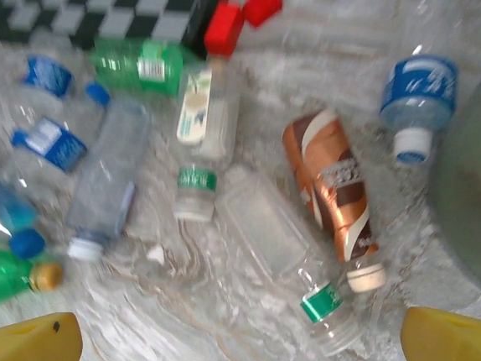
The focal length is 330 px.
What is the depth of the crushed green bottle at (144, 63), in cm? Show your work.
Actual size ≈ 5.5 cm
Edge pixels: (141, 89), (147, 40)
Size in pixels = √((147 - 141)² + (89 - 40)²) = 49 px
Distance from the camera = focal length · actual size / size in pixels = 330 · 5.5 / 49 = 37.0 cm
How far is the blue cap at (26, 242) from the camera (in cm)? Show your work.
Actual size ≈ 3.1 cm
Edge pixels: (20, 230), (33, 256)
Size in pixels = √((33 - 20)² + (256 - 230)²) = 29 px
Distance from the camera = focal length · actual size / size in pixels = 330 · 3.1 / 29 = 35.3 cm
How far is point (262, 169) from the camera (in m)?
0.360
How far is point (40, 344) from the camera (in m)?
0.077
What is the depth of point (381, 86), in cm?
36.3
